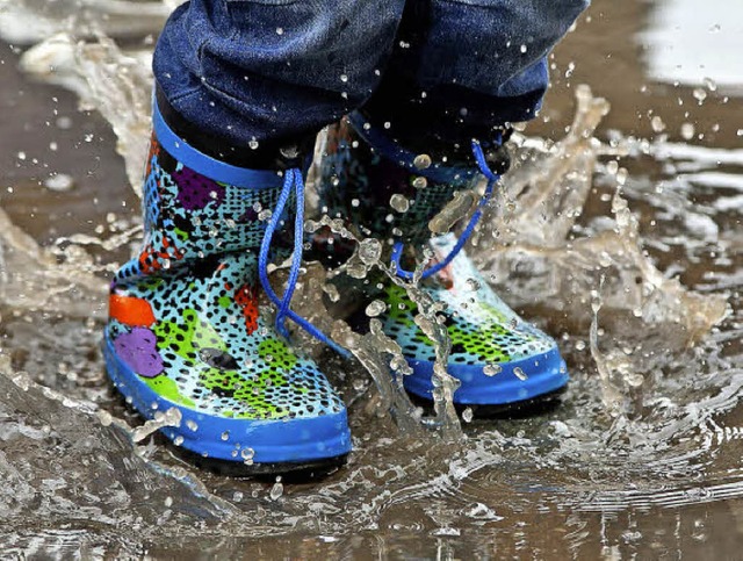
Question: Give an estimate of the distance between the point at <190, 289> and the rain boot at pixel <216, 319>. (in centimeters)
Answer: 2.7 centimeters

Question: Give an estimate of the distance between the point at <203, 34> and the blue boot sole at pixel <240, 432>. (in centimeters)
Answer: 24.7 centimeters

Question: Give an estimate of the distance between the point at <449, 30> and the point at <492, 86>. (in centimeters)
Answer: 5.1 centimeters

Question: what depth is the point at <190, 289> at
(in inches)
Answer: 53.4 inches

